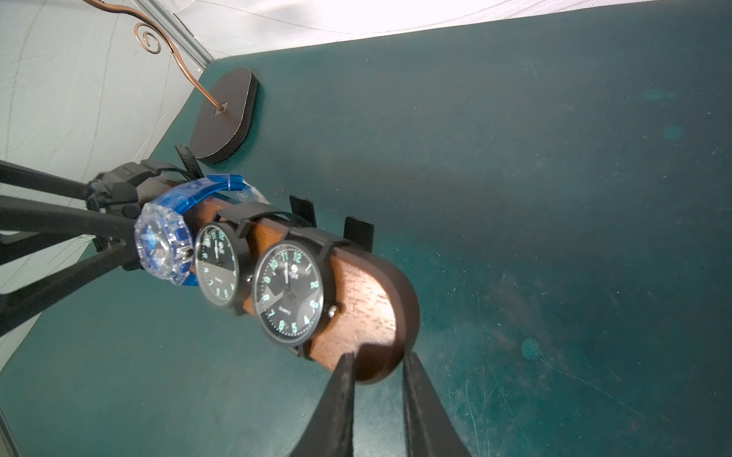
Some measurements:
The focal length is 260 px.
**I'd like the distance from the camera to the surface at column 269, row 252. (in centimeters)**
11.2 cm or so.

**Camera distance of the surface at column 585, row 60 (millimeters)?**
Its depth is about 285 mm.

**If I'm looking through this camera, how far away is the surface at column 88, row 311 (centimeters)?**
41.8 cm or so.

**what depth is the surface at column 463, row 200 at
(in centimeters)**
I'd say 26.9 cm.

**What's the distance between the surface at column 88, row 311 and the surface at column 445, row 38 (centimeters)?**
Somewhere around 69.6 cm.

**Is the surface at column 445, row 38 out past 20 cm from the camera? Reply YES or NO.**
YES.

